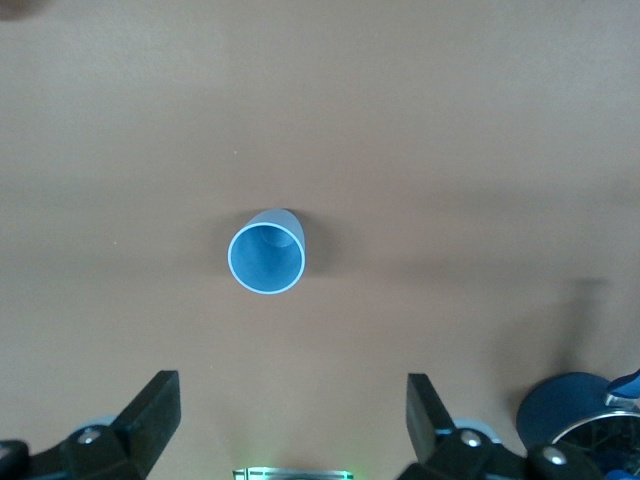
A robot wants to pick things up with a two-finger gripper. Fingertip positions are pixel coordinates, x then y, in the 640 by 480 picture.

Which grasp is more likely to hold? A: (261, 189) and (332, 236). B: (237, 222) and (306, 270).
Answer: B

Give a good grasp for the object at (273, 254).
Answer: [[231, 233], [309, 265]]

